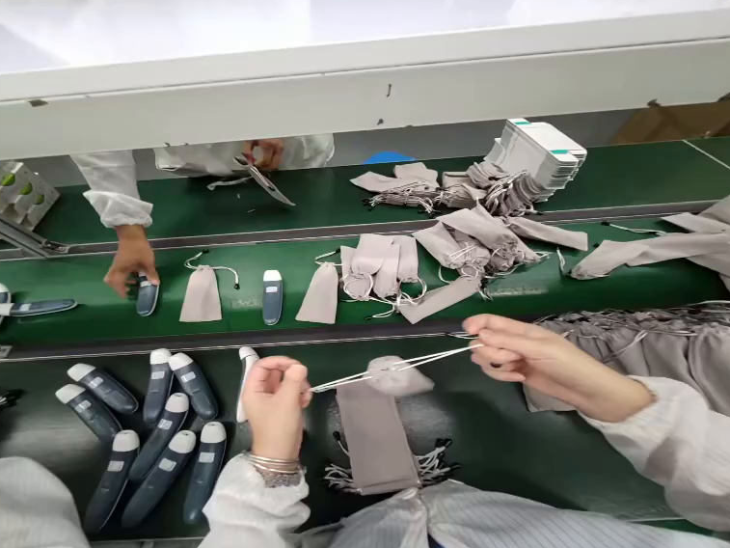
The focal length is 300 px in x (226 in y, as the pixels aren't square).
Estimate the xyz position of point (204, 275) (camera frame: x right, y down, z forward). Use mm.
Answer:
(-353, 4, 640)

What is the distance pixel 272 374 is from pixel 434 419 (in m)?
0.320

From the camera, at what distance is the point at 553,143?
2.584 ft

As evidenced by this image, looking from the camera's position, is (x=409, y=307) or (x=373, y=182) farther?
(x=373, y=182)

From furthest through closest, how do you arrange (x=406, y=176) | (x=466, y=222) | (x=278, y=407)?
(x=406, y=176), (x=466, y=222), (x=278, y=407)

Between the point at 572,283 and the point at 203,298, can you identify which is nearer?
the point at 203,298

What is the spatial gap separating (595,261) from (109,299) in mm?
1050

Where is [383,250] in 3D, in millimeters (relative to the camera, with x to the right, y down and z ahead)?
(37, -65, 674)

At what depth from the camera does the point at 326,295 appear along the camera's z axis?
0.599m

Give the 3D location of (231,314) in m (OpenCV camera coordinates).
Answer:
(-0.277, 0.112, 0.602)

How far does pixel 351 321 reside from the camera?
60.7 centimetres

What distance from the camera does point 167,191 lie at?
932mm

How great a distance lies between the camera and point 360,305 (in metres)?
0.620

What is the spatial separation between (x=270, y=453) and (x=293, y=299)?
0.407 m

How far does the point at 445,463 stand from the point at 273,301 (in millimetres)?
467

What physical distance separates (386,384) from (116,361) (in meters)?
0.576

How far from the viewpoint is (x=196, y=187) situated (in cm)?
94.5

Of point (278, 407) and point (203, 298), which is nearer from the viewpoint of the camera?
point (278, 407)

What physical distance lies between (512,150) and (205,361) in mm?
1005

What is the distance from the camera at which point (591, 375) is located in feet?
0.864

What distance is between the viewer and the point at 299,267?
71.4 centimetres

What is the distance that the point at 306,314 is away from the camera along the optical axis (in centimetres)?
58.7

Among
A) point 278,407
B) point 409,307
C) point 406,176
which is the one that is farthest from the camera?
point 406,176
